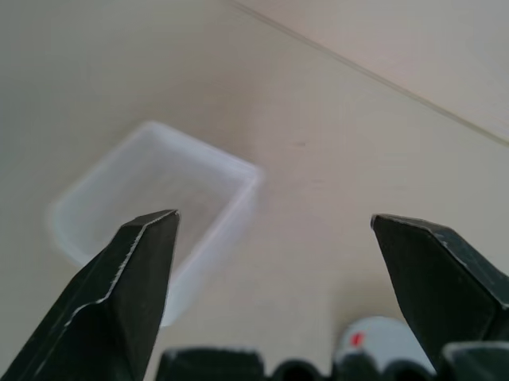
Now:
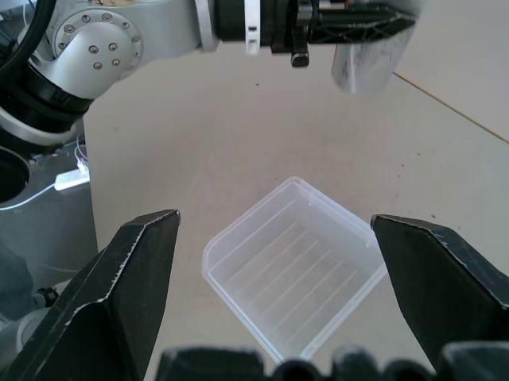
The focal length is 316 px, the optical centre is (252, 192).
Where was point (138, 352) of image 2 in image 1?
on the gripper
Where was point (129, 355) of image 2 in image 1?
on the gripper
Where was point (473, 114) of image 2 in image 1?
[336, 51]
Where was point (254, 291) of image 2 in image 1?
hidden
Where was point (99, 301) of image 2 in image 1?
on the gripper
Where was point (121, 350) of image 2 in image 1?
on the gripper
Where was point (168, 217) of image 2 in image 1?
on the gripper
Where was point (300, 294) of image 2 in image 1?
hidden
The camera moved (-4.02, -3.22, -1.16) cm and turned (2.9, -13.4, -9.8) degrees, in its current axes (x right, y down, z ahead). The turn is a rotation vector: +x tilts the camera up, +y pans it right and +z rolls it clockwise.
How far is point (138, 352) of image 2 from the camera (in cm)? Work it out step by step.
Same point in image 1: it moves with the camera, so can't triangulate
Estimated depth: about 6.8 cm
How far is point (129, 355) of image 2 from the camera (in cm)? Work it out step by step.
Same point in image 1: it moves with the camera, so can't triangulate
Estimated depth: about 6.4 cm
